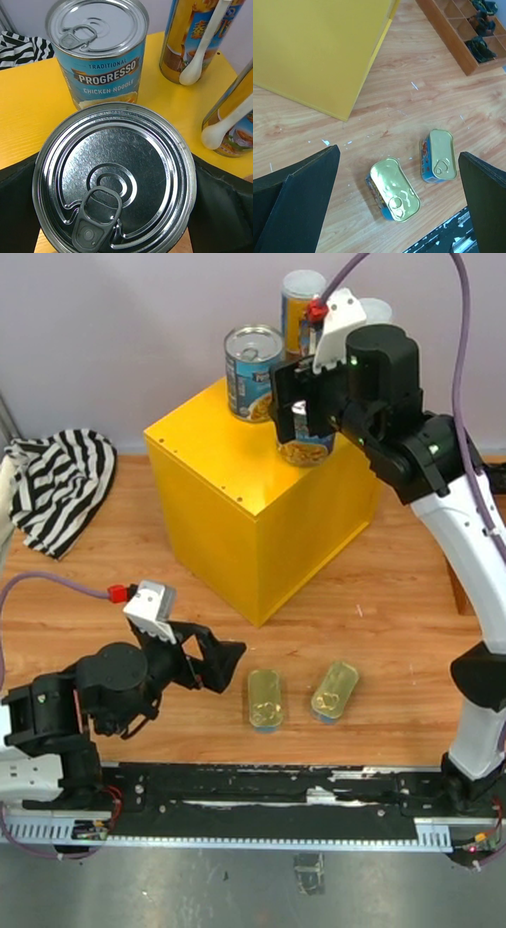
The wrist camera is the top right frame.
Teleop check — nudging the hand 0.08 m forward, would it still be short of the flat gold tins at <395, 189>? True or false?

false

